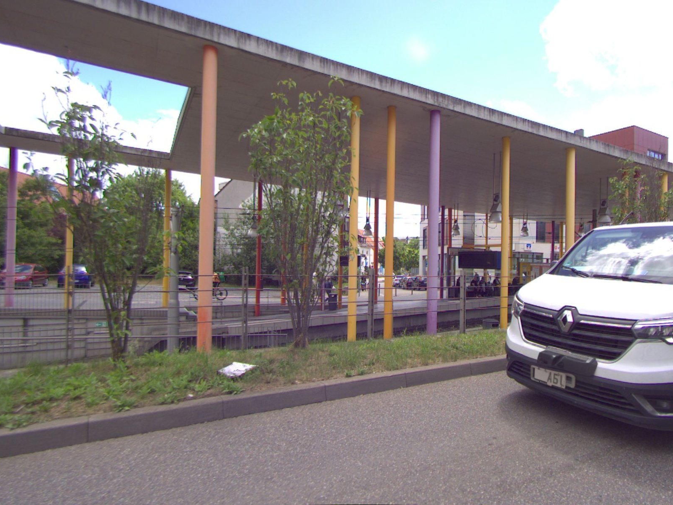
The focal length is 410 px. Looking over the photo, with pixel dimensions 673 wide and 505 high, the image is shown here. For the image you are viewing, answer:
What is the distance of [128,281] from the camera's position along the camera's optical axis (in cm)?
449

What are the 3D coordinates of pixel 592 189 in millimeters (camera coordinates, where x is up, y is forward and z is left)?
(3080, 20358, -13059)

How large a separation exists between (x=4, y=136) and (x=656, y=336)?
20.7 meters

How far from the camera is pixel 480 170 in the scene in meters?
17.5

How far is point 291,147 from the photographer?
5.48 meters

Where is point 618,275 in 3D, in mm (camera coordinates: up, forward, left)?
(-231, 4234, -3004)

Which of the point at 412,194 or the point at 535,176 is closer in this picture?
the point at 535,176

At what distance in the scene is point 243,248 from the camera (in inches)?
1384

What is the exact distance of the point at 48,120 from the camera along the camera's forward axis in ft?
14.1

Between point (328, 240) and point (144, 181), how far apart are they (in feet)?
7.22

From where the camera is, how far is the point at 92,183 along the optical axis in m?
4.19

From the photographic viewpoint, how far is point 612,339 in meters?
3.86

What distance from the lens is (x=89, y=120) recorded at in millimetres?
4179

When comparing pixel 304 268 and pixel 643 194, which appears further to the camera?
pixel 643 194

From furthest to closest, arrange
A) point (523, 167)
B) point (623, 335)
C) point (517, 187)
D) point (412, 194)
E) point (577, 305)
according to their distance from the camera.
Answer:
point (412, 194) → point (517, 187) → point (523, 167) → point (577, 305) → point (623, 335)

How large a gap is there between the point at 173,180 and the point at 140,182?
157 feet

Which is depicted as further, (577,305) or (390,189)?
(390,189)

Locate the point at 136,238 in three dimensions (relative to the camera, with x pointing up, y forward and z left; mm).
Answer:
(134, 4419, 2062)

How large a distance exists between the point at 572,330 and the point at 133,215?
5.27 m

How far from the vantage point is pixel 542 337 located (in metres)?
4.20

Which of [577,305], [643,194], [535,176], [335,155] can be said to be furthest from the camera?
[535,176]

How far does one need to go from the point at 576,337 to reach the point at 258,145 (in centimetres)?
399

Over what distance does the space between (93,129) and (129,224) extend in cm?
101
